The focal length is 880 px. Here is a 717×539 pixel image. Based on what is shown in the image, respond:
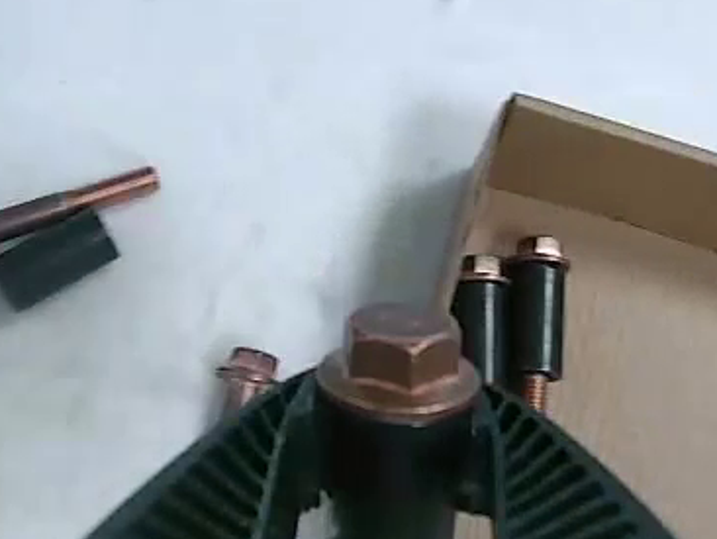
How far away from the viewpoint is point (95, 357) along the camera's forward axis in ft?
0.91

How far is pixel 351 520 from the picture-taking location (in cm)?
12.4

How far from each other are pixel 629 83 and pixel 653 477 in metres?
0.15

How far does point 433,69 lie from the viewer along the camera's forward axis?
325 mm

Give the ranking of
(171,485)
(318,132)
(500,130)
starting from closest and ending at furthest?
(171,485)
(500,130)
(318,132)

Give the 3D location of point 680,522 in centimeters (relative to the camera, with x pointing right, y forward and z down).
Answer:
(10.1, 27.2, 7.9)

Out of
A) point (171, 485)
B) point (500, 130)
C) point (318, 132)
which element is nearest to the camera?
point (171, 485)

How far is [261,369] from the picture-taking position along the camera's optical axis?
26.5 centimetres

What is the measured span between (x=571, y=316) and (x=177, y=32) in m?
0.17

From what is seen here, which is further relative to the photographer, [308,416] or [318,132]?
[318,132]

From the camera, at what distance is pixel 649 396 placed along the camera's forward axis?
286mm

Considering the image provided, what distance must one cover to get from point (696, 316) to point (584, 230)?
0.05m

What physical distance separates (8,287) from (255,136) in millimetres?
93

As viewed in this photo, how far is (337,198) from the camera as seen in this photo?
303 millimetres

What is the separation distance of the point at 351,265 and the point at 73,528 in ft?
0.37

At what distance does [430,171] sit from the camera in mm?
310

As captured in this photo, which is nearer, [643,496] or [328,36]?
[643,496]

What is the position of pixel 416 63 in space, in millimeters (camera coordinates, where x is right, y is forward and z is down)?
(21, 326, -76)

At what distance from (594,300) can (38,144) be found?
19.2cm

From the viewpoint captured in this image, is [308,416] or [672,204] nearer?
[308,416]

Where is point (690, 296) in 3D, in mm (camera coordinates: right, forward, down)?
(115, 300, 10)

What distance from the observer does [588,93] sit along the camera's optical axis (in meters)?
0.33

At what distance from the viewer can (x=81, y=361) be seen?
0.28 metres
